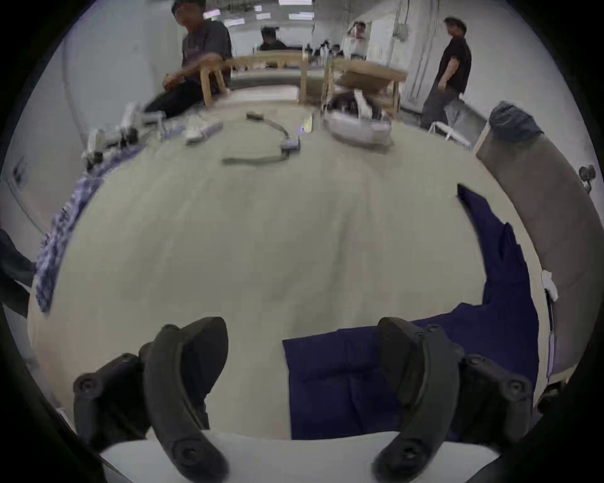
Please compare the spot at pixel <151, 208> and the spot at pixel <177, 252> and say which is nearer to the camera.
Between the spot at pixel <177, 252> and the spot at pixel <151, 208>, the nearer to the camera turns out to be the spot at pixel <177, 252>.
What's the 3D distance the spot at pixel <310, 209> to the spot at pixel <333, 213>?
The direct distance between the spot at pixel <310, 209> and the spot at pixel <333, 213> works out to 33mm.
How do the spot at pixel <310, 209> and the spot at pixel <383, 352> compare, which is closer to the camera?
For the spot at pixel <310, 209> versus the spot at pixel <383, 352>, closer to the camera is the spot at pixel <383, 352>.
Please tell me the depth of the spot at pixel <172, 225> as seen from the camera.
Relative to the camera, the spot at pixel <172, 225> sits at a depth of 225mm.
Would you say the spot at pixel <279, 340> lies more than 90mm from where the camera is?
Yes
